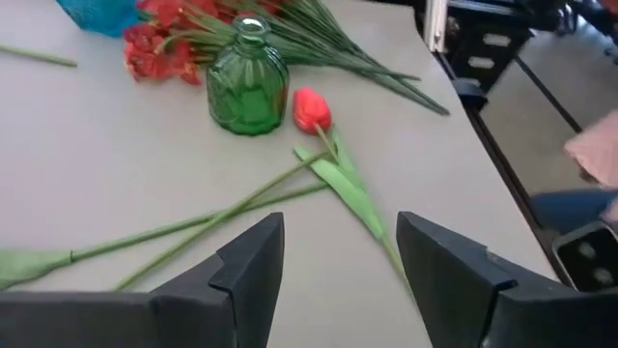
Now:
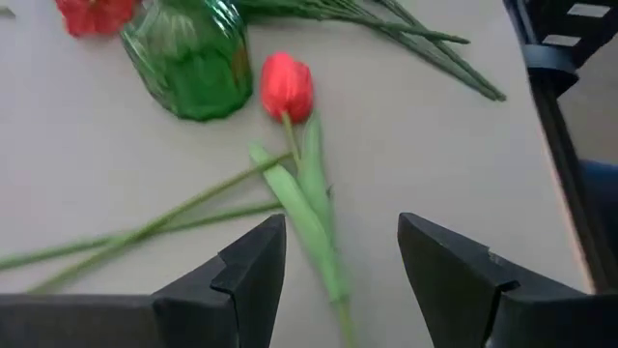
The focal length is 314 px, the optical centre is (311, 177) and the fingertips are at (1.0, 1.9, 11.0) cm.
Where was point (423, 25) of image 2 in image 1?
[388, 69]
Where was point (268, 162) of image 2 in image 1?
[312, 158]
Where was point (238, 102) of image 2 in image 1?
[278, 122]
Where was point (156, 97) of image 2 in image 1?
[217, 119]
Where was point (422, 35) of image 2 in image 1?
[389, 75]
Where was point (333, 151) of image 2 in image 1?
[353, 150]
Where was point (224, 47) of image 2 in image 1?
[276, 81]
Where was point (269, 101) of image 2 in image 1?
[305, 117]
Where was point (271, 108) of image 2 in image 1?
[307, 123]
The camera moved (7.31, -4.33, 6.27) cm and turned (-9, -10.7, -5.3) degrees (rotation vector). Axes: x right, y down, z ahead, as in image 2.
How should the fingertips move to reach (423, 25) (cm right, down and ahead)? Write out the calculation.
Match in image 1: (388, 69)
Lens distortion: small
With the camera's turn undone = (388, 69) rotated by (9, 10.7, 5.3) degrees = (476, 11)
Disparity in x = 476 - 423 = 53 px
Pixels from centre = 476 - 311 = 165 px
Depth = (focal length * move right - pixels from centre * move ahead) / disparity = (314 * 7.31 - 165 * 6.27) / 53 = (2295.34 - 1034.55) / 53 = 1260.79 / 53 = 23.8 cm
Right of the camera = (x - centre x) * depth / focal length = (423 - 311) * 23.8 / 314 = 8.5 cm
Down from the camera = (y - centre y) * depth / focal length = (25 - 177) * 23.8 / 314 = -11.5 cm
From the fingertips = (right, down, depth) - fingertips = (8.5, -11.5, 23.8) - (1.0, 1.9, 11.0) = (7.5, -13.4, 12.8) cm
If I closed now, would that point be between the fingertips? no
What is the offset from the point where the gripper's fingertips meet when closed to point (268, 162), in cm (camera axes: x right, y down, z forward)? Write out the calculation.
Match in image 1: (312, 158)
Lens distortion: small
With the camera's turn undone = (312, 158) rotated by (9, 10.7, 5.3) degrees = (376, 110)
Disparity in x = 376 - 268 = 108 px
Pixels from centre = 376 - 311 = 65 px
Depth = (focal length * move right - pixels from centre * move ahead) / disparity = (314 * 7.31 - 65 * 6.27) / 108 = (2295.34 - 407.55) / 108 = 1887.79 / 108 = 17.5 cm
Right of the camera = (x - centre x) * depth / focal length = (268 - 311) * 17.5 / 314 = -2.4 cm
Down from the camera = (y - centre y) * depth / focal length = (162 - 177) * 17.5 / 314 = -0.8 cm
From the fingertips = (right, down, depth) - fingertips = (-2.4, -0.8, 17.5) - (1.0, 1.9, 11.0) = (-3.4, -2.7, 6.5) cm
If I closed now, would that point be between the fingertips? no
